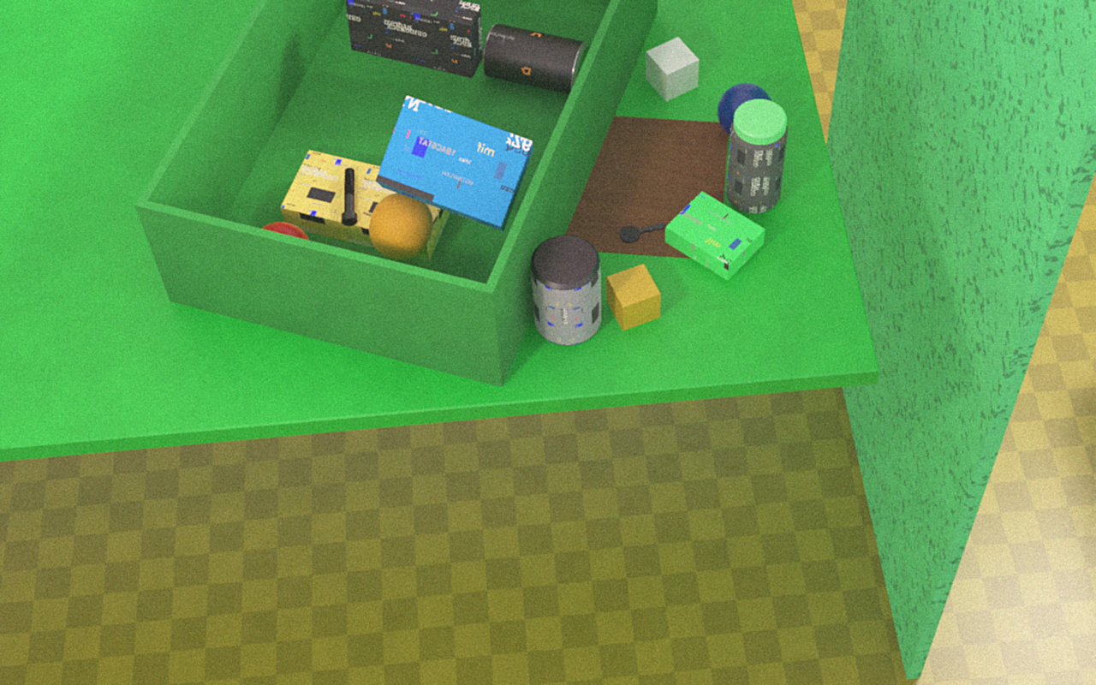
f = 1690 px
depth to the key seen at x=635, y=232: 1.95 meters
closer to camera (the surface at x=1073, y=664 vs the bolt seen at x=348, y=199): the bolt seen at x=348, y=199
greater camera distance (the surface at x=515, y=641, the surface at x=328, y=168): the surface at x=515, y=641
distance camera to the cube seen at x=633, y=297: 1.85 meters
